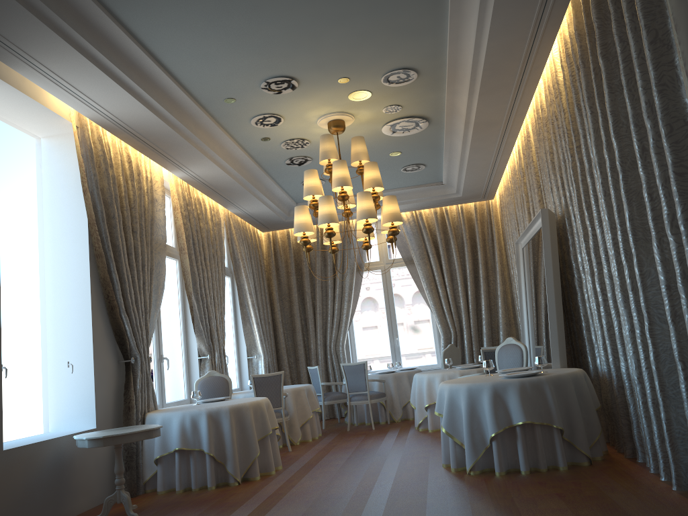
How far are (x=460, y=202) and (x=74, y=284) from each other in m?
7.96

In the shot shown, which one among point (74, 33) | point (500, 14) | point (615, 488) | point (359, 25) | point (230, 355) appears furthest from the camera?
point (230, 355)

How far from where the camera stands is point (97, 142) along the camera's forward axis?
22.5 ft

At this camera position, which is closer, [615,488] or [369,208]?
[615,488]

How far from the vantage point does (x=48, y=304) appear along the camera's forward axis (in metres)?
6.52

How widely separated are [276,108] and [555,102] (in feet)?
10.8

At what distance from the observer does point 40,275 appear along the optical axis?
6.58 metres

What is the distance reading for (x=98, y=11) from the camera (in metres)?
4.98

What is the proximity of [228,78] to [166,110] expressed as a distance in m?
0.80

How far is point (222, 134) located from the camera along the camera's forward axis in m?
7.87

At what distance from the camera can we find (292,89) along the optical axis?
6850 millimetres

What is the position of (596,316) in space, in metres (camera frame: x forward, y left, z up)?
(6.03, -2.55, -0.59)

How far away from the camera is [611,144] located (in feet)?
16.4

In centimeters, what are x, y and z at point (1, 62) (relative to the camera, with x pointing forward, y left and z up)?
(551, 317, 180)

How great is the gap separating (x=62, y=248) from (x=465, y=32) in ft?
16.0

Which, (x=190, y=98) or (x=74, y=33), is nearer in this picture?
(x=74, y=33)

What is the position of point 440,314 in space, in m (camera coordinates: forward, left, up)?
(11.99, -1.94, -1.13)

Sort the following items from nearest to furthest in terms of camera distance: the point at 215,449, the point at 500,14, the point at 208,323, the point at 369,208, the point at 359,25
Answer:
the point at 500,14
the point at 359,25
the point at 215,449
the point at 369,208
the point at 208,323

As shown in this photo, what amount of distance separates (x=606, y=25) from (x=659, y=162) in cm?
147

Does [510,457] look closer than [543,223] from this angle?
Yes

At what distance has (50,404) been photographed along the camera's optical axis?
6.35 m

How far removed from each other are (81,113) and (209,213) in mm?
3861

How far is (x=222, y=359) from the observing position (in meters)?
9.35
